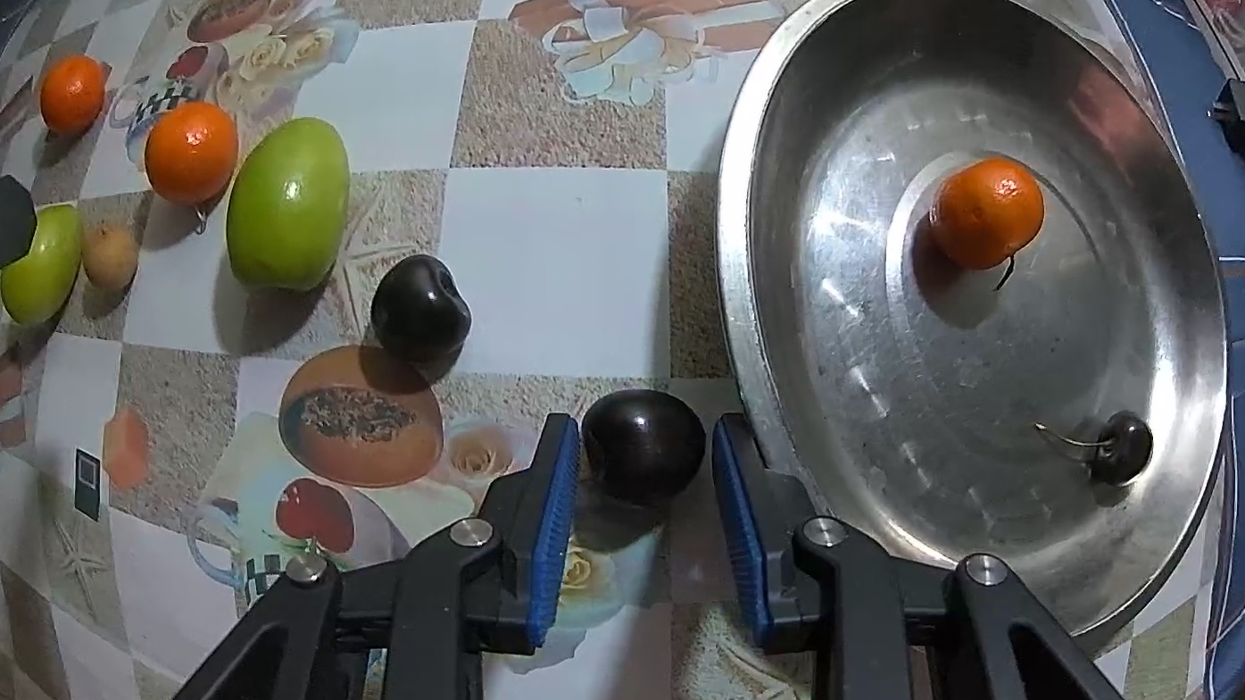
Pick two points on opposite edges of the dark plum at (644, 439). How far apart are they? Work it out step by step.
True size ≈ 2.7 cm
Edges: (633, 389), (660, 504)
Size in the image = √((660 − 633)² + (504 − 389)²) = 118 px
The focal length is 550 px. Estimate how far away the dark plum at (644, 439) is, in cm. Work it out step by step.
Distance from the camera = focal length × true size ÷ size in the image = 550 × 2.7 ÷ 118 = 12.6 cm
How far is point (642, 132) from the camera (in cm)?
16.3
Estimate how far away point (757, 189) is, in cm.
12.8
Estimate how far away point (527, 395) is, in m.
0.140
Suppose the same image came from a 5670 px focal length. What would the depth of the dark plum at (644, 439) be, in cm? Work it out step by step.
Distance from the camera = focal length × true size ÷ size in the image = 5670 × 2.7 ÷ 118 = 129.7 cm
